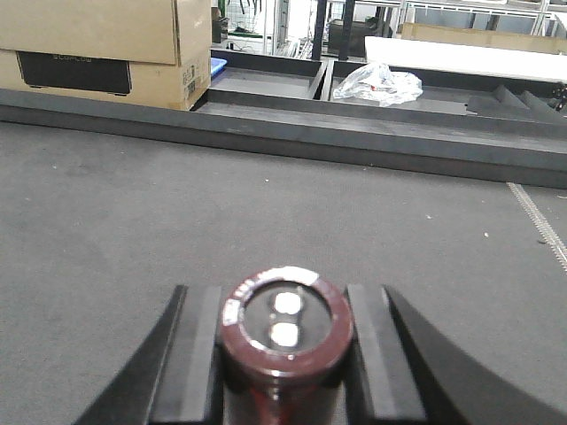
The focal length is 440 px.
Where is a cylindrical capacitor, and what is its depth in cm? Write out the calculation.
Location: (286, 320)
Opposite edges: (223, 345), (349, 345)
Apparent size = 349 - 223 = 126 px
Actual size ~ 2.6 cm
Depth = focal length * actual size / apparent size = 440 * 2.6 / 126 = 9.1 cm
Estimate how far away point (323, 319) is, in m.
0.097
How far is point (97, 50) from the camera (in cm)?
90.1
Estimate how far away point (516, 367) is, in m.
0.510
